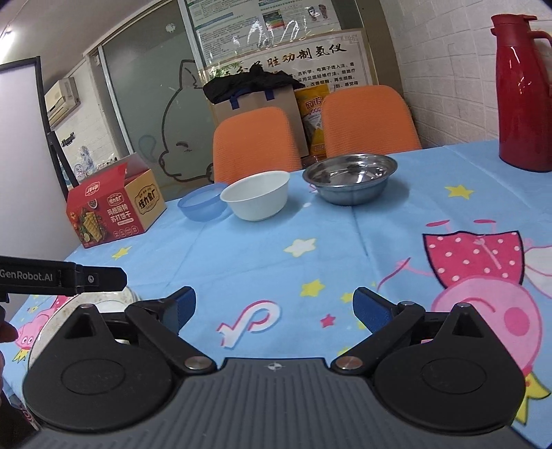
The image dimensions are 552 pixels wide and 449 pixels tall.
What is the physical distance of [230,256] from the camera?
12.96 inches

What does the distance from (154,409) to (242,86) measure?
1.307m

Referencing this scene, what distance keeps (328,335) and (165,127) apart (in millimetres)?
1697

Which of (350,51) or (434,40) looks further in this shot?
(350,51)

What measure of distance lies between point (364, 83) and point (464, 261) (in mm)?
1318

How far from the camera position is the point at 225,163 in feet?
3.334

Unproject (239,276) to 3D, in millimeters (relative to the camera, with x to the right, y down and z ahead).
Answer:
(-41, 59, 288)

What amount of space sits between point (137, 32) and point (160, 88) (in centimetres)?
48.2

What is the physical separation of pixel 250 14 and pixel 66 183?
1242 millimetres

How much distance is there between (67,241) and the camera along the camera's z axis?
0.681 metres

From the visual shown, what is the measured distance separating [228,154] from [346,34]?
91.6cm

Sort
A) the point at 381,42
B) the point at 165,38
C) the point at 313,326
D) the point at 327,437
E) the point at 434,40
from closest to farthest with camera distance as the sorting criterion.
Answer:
the point at 327,437 → the point at 313,326 → the point at 434,40 → the point at 381,42 → the point at 165,38

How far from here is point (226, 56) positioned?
3.994 ft

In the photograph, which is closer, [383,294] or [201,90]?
[383,294]

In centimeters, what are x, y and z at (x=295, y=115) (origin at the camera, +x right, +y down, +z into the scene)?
(9.5, -52.6, 116.1)

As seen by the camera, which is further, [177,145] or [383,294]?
[177,145]

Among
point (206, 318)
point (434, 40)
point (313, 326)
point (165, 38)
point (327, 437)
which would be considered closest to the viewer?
point (327, 437)

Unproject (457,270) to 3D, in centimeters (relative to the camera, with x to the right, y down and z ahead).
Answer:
(16.9, 4.2, 19.5)

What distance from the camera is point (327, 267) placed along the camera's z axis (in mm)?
260

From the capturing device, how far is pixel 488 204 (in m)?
0.257

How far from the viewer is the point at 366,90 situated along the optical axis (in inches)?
33.89

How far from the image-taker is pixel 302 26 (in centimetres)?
107.5

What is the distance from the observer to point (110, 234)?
0.506 meters
